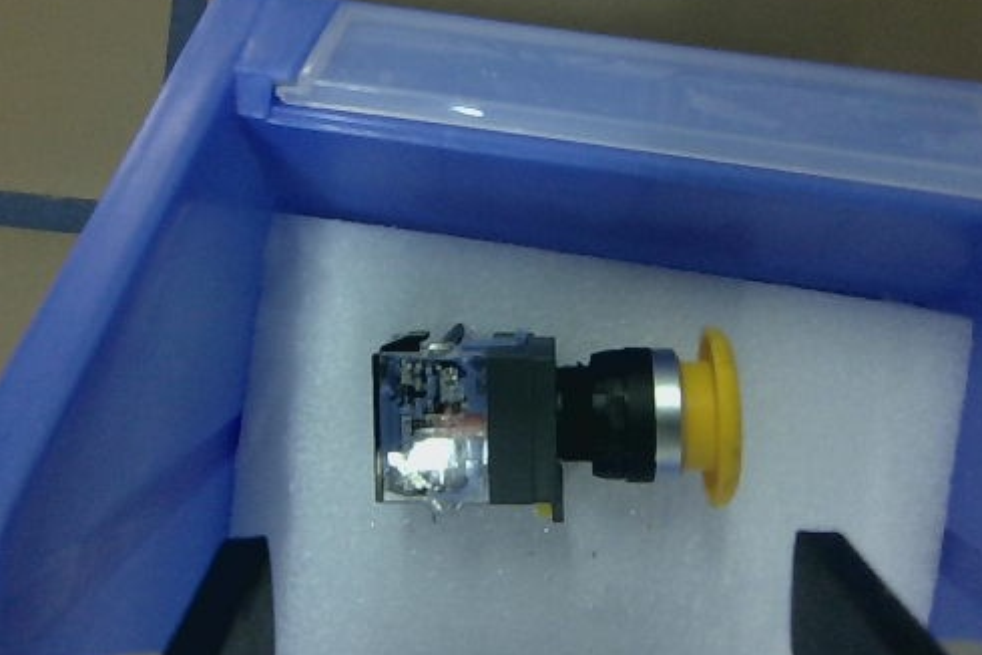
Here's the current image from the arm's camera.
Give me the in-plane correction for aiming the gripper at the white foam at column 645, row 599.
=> Correction is 3.4 cm right and 3.9 cm down.
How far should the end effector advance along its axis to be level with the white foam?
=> Something like 6.2 cm.
